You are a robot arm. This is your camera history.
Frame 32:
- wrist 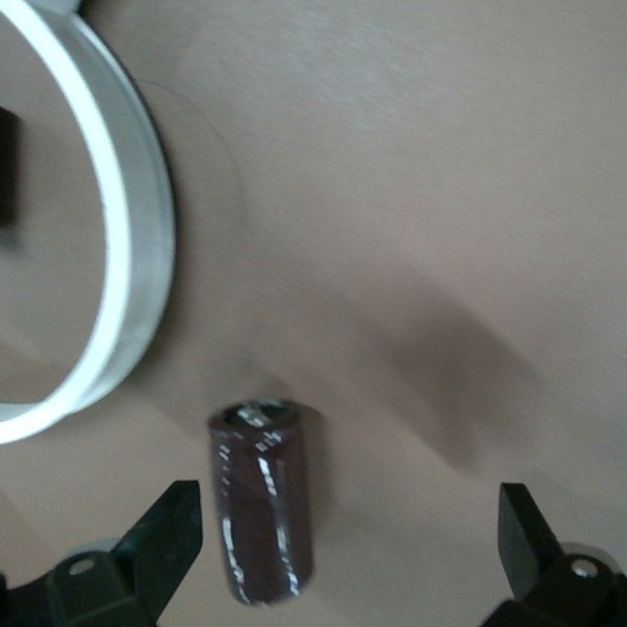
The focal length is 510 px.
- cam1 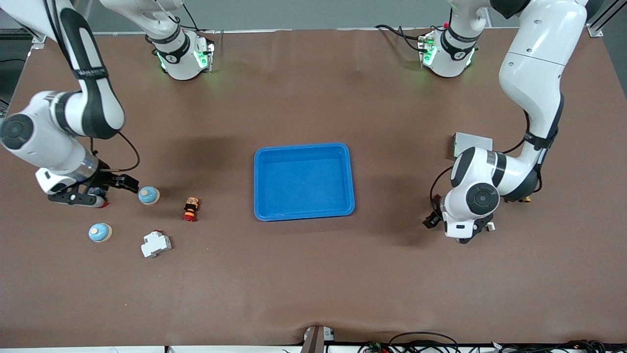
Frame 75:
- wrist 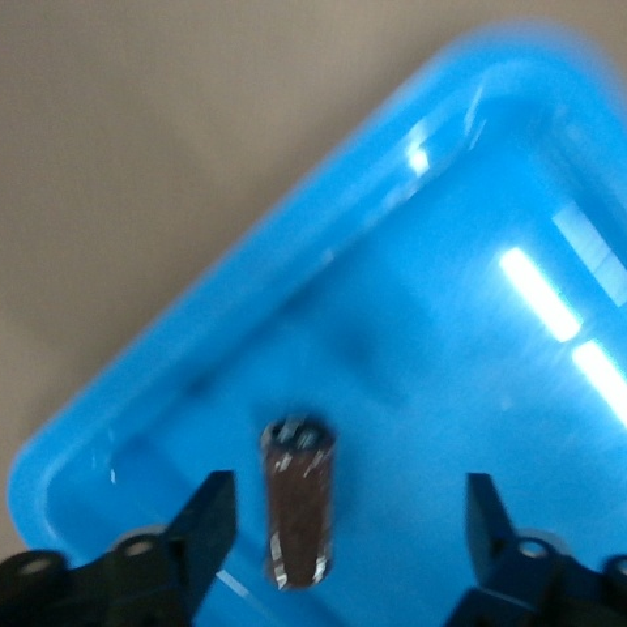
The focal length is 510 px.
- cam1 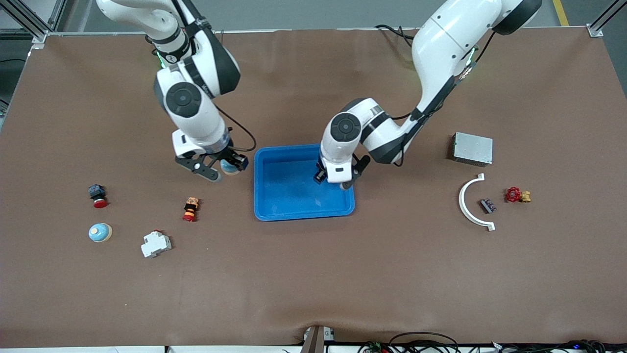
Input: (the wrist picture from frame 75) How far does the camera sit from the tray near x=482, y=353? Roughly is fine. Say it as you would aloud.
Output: Nineteen centimetres
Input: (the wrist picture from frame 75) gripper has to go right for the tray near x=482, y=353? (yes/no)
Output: Yes
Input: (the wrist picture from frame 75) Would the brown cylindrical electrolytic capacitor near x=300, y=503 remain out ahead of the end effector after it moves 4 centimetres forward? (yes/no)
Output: No
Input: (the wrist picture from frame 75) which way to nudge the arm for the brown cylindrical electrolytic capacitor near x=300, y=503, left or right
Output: Left
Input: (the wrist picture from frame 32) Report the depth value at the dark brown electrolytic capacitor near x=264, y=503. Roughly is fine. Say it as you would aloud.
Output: Fifteen centimetres
